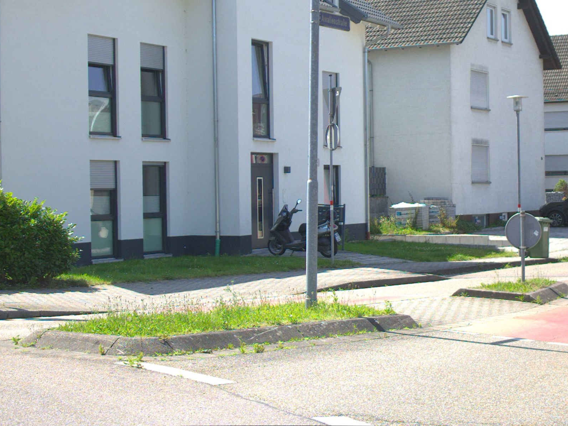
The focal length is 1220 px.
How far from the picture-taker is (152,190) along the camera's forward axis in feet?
94.1

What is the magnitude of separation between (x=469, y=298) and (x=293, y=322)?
20.9 ft

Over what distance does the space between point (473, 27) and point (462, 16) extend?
1.35 m

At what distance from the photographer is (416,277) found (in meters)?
24.5

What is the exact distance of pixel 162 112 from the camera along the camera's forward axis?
30.7m

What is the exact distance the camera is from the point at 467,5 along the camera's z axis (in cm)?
4600

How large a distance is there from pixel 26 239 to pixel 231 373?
10.8 metres

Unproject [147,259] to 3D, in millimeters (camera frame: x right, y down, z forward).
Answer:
(-2978, 1012, 26621)

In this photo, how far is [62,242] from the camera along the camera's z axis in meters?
20.9

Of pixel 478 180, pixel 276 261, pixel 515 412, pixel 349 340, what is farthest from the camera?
pixel 478 180

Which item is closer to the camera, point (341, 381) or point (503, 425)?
point (503, 425)

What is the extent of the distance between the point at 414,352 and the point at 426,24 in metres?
34.6

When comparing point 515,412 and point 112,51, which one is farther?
point 112,51

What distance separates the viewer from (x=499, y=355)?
1254 centimetres

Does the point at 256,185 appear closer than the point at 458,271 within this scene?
No

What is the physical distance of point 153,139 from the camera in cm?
2865

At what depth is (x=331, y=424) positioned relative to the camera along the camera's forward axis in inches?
327

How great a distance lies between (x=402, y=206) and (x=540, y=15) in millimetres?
13604

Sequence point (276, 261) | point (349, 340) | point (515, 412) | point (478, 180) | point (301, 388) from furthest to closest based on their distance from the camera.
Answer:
point (478, 180) → point (276, 261) → point (349, 340) → point (301, 388) → point (515, 412)

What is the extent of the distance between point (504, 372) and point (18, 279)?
11.5 metres

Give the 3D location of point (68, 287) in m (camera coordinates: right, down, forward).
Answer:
(-3.66, 1.26, 20.68)

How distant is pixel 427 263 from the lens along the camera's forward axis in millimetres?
28644

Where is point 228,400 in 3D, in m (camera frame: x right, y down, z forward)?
(-0.41, 1.40, 9.11)
